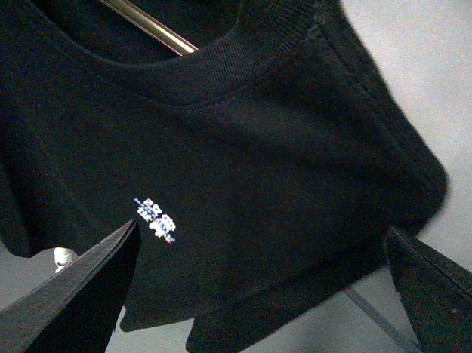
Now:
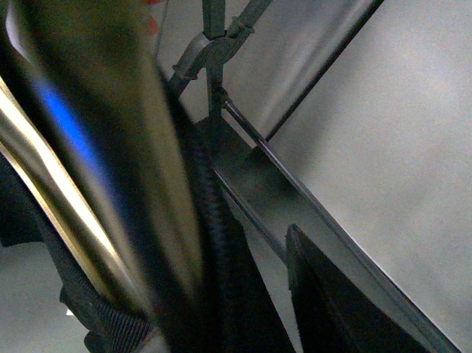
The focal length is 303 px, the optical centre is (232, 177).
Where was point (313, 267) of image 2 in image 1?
on the gripper
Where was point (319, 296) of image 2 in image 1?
on the gripper
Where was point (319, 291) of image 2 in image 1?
on the gripper
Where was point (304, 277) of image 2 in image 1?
on the gripper
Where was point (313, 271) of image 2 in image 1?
on the gripper
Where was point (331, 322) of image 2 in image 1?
on the gripper
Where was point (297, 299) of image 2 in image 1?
on the gripper
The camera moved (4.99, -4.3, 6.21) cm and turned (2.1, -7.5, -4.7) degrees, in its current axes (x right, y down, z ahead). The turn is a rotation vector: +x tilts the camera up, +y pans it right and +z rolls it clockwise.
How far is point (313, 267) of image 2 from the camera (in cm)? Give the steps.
Match in image 1: it moves with the camera, so can't triangulate
Estimated depth ≈ 7.8 cm
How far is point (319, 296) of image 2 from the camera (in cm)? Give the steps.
Match in image 1: it moves with the camera, so can't triangulate
Estimated depth ≈ 7.2 cm
